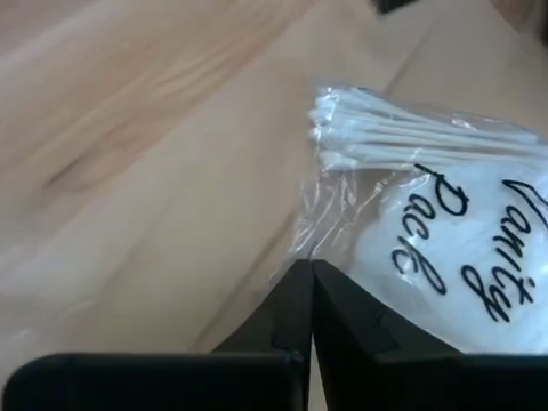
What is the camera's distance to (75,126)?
8.5 centimetres

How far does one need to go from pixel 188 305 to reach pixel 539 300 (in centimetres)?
11.2

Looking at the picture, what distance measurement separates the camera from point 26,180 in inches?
3.11

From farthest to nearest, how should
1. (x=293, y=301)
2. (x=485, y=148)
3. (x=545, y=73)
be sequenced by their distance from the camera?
(x=545, y=73) → (x=485, y=148) → (x=293, y=301)

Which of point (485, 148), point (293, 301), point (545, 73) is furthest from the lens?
point (545, 73)

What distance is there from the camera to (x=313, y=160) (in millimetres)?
105

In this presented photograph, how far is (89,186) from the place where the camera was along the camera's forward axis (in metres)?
0.08

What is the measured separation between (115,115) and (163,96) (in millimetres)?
13

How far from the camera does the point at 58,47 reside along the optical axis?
0.290 feet

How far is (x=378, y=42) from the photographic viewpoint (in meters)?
0.13

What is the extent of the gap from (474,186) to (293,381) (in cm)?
10.9

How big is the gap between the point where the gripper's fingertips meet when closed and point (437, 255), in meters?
0.04

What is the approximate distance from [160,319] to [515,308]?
0.351ft

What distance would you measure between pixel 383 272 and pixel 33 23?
0.366ft

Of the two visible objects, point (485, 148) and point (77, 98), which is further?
point (485, 148)

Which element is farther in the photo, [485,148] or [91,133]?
[485,148]

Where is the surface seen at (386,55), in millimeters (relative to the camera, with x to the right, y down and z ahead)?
(39, -51, 126)

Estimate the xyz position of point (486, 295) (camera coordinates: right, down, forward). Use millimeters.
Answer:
(66, 28, 113)

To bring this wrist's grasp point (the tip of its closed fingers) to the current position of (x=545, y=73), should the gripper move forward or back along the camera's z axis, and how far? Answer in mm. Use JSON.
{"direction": "forward", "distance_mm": 48}

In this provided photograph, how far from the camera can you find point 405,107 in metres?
0.12

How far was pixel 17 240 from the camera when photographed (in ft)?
0.25

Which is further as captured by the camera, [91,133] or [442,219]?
[442,219]

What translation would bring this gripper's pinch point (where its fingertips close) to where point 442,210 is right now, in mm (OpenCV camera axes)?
(40, -19, 4)

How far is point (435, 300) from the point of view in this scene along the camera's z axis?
0.11 m

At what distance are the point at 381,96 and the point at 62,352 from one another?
0.11 meters

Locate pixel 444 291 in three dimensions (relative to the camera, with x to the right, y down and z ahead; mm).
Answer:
(51, 26, 109)

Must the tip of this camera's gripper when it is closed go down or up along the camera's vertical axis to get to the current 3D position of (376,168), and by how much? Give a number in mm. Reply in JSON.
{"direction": "up", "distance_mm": 31}
